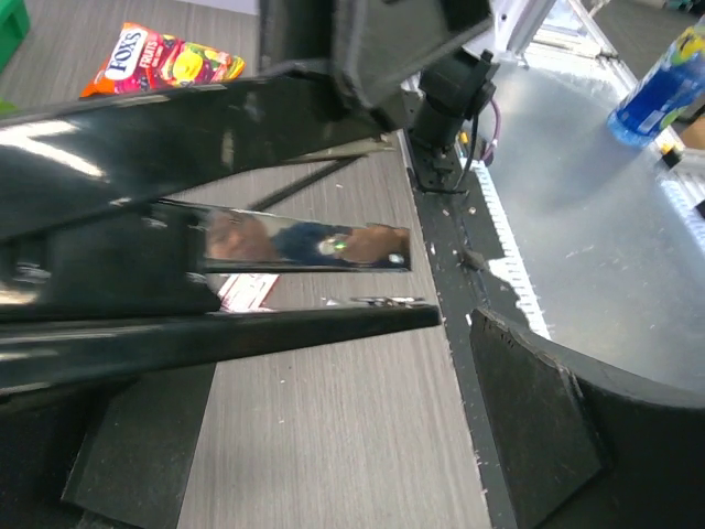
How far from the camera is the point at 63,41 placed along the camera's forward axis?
0.54m

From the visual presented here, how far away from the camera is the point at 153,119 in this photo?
76 millimetres

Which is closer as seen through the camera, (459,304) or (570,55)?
(459,304)

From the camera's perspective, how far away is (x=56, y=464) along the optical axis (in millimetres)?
66

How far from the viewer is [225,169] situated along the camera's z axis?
0.09 m

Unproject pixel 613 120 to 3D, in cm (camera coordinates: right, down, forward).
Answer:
(46.3, -26.1, 76.4)

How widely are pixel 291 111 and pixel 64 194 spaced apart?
0.06 metres

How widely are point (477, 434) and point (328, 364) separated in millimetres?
154

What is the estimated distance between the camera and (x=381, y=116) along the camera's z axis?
13.5 centimetres

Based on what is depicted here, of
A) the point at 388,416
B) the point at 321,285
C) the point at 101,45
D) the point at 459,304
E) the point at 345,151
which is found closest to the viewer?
the point at 345,151

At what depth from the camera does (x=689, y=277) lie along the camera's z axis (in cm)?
60.5

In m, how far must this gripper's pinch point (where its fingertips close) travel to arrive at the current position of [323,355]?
0.27

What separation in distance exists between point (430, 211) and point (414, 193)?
32 mm

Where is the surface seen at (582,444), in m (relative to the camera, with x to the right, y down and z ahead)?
(0.043, 0.033, 0.080)

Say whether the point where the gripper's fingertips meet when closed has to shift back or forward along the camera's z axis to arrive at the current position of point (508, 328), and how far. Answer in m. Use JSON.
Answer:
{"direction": "back", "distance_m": 0.030}

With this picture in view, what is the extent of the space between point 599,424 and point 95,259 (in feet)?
0.29

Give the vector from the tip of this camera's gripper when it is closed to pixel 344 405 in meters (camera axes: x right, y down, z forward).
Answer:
(-0.005, 0.106, 0.238)

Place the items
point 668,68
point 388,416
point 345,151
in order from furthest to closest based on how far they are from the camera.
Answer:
point 668,68
point 388,416
point 345,151

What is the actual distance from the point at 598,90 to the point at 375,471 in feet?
2.79

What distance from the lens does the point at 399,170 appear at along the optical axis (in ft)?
1.88

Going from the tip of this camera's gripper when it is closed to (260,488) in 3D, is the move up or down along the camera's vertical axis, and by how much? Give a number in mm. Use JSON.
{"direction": "down", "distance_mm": 155}

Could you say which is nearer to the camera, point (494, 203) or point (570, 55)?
point (494, 203)

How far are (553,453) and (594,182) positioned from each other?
0.69 meters

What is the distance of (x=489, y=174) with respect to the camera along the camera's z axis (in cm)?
61.6

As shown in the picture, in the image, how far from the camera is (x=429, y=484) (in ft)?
1.21

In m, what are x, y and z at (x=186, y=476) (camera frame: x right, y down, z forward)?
(-0.047, 0.059, 0.120)

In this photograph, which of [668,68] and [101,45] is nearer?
[101,45]
